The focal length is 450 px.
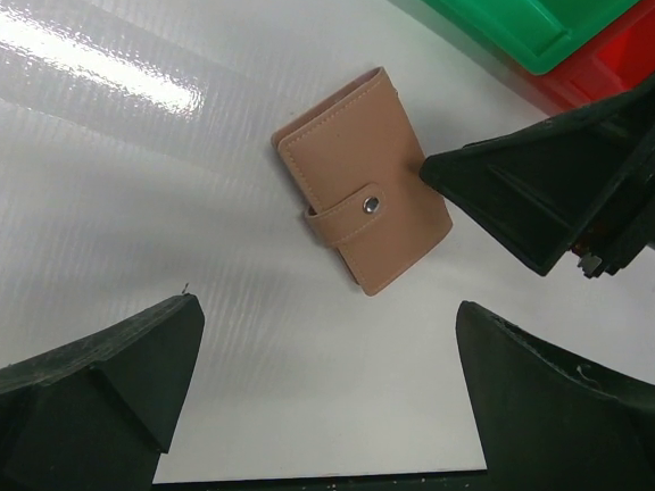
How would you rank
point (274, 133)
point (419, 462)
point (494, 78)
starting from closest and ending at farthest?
point (274, 133), point (494, 78), point (419, 462)

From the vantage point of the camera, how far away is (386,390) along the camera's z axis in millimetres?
302

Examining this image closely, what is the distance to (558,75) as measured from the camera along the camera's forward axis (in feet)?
0.885

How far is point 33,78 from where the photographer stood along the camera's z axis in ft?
0.582

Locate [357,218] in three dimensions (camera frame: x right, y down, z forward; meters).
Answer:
(0.016, -0.014, 0.234)

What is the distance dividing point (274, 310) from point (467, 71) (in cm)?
19.0

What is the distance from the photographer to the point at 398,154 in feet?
0.798

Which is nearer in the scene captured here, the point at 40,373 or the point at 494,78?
the point at 40,373

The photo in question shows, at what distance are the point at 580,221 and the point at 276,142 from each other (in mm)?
143

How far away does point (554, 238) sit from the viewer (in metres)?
0.191

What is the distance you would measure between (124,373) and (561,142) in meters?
0.181

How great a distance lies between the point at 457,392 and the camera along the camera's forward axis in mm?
339

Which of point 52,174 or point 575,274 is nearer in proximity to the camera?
point 52,174

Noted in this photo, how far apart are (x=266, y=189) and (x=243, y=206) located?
1.5cm

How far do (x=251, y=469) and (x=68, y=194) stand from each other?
184mm

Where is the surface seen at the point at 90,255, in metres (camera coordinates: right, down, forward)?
(-0.105, 0.004, 0.199)

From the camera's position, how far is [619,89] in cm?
28.1

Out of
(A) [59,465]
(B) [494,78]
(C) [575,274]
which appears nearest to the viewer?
(A) [59,465]

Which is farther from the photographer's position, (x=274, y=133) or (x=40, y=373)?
(x=274, y=133)

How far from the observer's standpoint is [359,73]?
243mm

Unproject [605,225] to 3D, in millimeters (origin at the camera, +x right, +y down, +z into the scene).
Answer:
(120, -9, 187)

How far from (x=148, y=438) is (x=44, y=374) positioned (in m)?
0.038

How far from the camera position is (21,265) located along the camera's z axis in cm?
18.8
